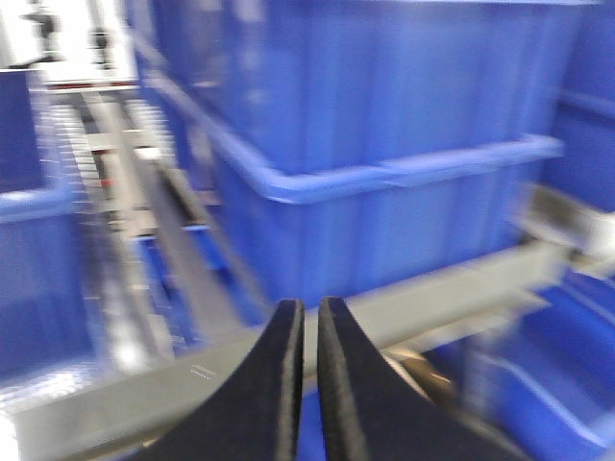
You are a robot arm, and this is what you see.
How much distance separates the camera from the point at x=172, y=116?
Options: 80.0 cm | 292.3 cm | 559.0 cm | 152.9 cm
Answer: 80.0 cm
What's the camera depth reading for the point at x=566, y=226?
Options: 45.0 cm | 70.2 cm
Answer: 70.2 cm
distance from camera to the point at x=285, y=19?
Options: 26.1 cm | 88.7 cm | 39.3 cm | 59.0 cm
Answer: 39.3 cm
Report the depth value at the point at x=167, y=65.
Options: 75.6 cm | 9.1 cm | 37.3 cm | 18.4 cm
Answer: 75.6 cm
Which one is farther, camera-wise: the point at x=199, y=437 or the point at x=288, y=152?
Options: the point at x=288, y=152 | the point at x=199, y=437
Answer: the point at x=288, y=152
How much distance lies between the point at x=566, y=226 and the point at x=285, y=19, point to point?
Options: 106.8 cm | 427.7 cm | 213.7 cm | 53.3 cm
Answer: 53.3 cm
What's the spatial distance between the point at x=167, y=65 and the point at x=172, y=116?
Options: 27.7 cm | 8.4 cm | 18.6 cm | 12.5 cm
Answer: 8.4 cm
